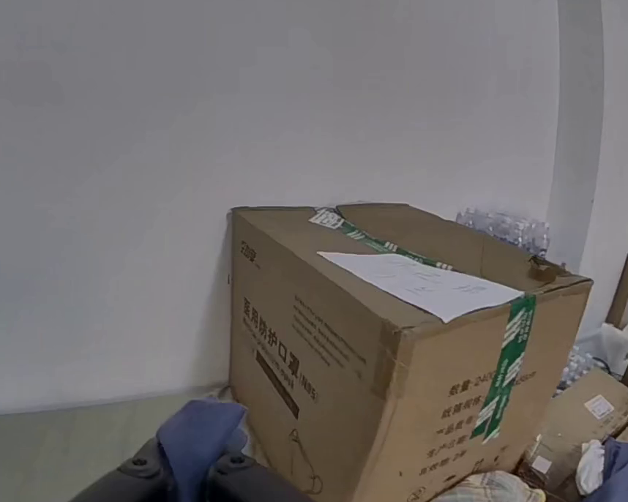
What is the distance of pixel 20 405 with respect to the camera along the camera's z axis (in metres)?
0.825

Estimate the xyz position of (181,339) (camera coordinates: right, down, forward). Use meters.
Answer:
(-0.334, 0.229, 1.013)

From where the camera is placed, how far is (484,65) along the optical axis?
1.262m

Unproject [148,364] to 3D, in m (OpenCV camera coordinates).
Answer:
(-0.416, 0.298, 0.986)

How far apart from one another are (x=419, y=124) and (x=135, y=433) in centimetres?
112.4

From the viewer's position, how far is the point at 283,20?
89.2cm

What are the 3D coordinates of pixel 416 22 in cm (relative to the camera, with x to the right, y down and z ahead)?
(32.7, -63.8, 107.9)

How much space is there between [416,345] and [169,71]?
0.722 m

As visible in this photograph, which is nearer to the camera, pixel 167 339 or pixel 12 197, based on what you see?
pixel 12 197

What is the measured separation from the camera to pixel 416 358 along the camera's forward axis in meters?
0.504

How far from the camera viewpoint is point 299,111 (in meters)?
0.983

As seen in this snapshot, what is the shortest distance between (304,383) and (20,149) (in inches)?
28.87

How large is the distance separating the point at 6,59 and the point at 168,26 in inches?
13.94

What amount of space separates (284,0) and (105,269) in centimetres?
76.6

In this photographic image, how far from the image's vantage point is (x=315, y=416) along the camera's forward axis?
0.673m

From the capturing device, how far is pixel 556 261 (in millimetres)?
1723

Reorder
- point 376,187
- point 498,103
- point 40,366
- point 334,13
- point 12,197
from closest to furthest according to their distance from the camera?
point 12,197
point 40,366
point 334,13
point 376,187
point 498,103

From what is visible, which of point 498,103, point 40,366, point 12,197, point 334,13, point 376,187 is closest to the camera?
point 12,197

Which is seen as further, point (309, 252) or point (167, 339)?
point (167, 339)

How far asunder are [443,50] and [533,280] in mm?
791

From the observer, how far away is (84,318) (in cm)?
86.5

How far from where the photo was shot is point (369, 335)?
53.6 cm

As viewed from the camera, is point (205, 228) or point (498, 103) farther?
point (498, 103)
